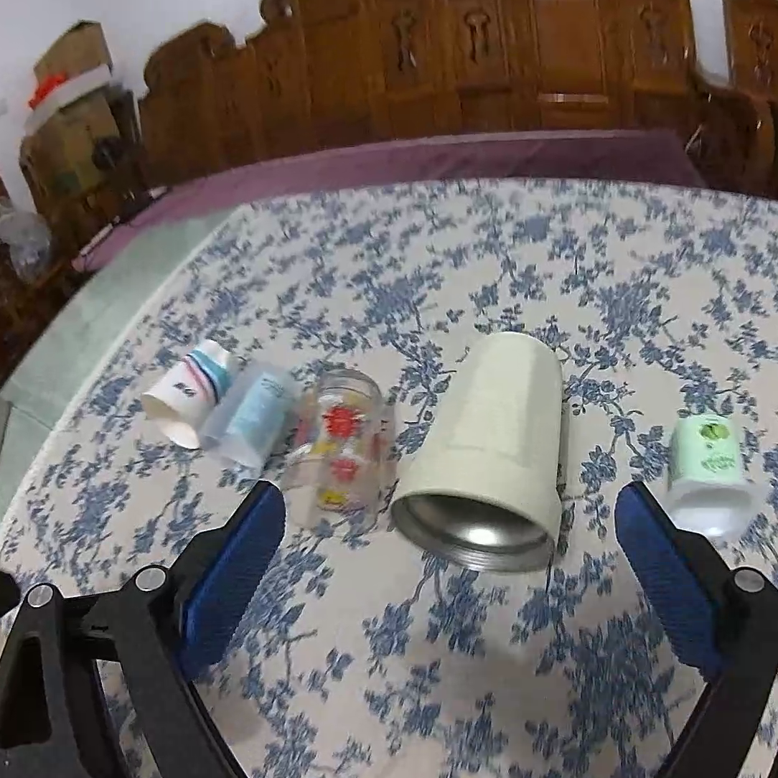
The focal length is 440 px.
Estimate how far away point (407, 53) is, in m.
1.05
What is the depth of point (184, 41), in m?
1.14
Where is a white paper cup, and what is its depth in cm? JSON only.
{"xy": [494, 501], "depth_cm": 18.9}
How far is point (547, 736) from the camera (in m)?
0.17
